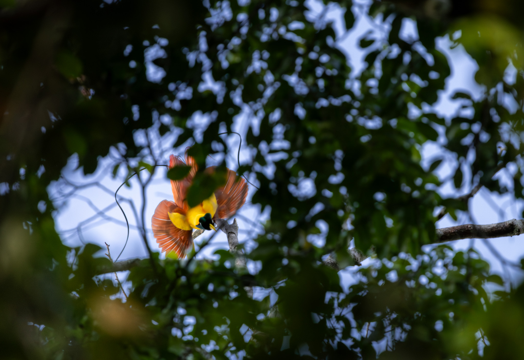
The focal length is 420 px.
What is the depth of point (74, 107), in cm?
64.1
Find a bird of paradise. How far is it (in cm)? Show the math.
Location: (196, 216)
Edges: (156, 238), (236, 175)
Size in the image = sqrt((236 - 156)^2 + (238 - 175)^2) = 102 px
Actual size: about 27.0 cm
Depth = focal length * actual size / size in the image = 420 * 27.0 / 102 = 111.2 cm
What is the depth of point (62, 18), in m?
0.56
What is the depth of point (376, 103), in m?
0.80
